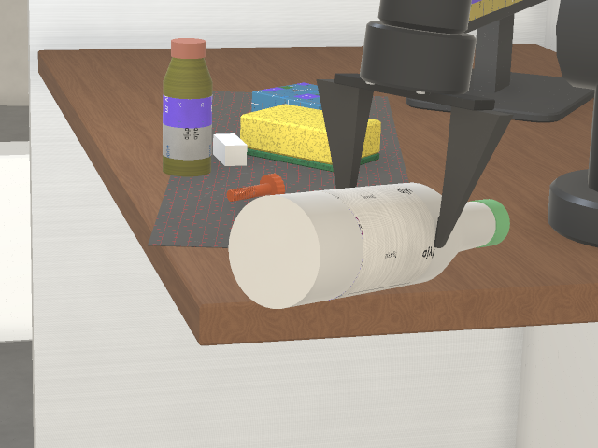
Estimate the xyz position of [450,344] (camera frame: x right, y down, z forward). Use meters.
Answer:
(0.210, 0.168, 2.265)

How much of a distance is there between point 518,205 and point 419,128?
0.30m

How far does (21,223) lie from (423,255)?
72.86 inches

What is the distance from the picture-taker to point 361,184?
4.624 feet

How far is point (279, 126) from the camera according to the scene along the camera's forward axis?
1472 mm

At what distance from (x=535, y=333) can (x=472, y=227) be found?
4.209ft

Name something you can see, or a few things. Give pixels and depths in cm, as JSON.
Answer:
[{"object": "sponge", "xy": [298, 136], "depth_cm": 146.2}, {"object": "bottle", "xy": [350, 242], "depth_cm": 86.4}]

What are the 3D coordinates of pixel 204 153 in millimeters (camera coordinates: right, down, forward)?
(-82, -61, 1417)

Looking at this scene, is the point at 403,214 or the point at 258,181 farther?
the point at 258,181

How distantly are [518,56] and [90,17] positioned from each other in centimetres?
54.0

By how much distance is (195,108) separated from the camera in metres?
1.40

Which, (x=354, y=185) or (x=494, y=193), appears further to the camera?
(x=494, y=193)

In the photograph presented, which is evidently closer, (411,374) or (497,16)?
(497,16)

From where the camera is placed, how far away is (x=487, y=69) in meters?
1.78

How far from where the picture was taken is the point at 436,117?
1695 mm

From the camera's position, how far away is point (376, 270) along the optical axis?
89.0 cm

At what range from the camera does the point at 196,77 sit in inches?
55.00

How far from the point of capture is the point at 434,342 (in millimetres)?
2257
